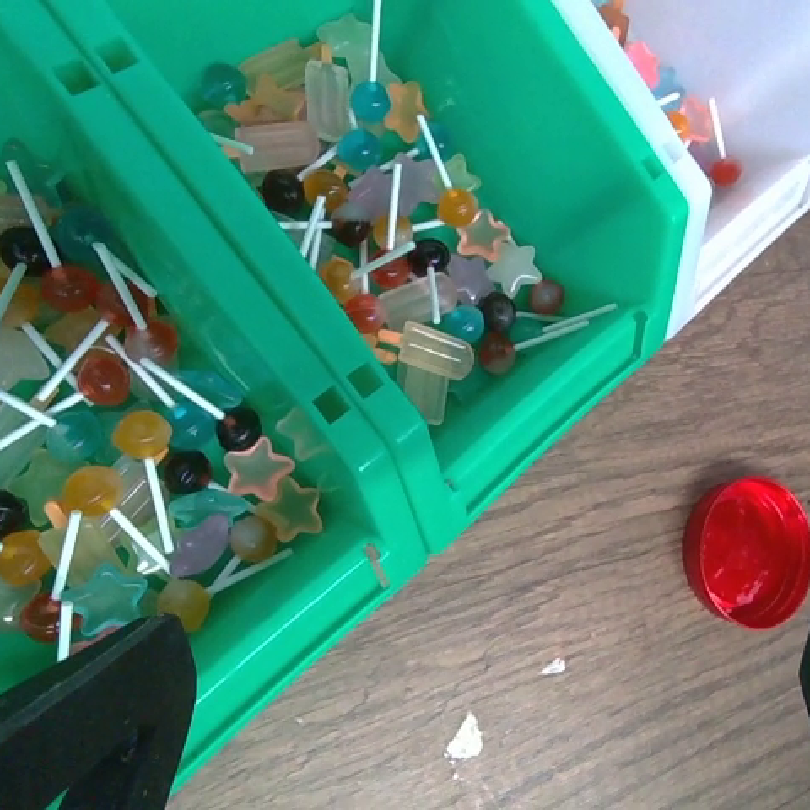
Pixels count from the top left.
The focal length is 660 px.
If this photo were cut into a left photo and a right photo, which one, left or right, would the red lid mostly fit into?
right

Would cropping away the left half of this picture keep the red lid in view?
yes

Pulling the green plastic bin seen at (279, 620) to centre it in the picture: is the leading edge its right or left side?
right

